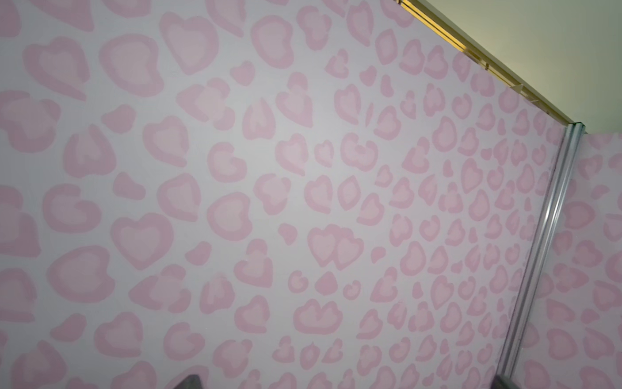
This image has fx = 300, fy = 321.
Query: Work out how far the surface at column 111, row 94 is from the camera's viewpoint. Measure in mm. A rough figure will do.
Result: 420
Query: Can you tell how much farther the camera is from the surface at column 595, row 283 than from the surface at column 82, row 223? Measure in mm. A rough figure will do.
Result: 217
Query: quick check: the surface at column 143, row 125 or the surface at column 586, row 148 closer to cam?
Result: surface at column 143, row 125
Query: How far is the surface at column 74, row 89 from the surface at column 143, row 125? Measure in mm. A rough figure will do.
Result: 76
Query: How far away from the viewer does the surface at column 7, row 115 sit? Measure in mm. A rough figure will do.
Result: 386
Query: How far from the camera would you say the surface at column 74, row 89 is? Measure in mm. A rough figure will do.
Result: 407
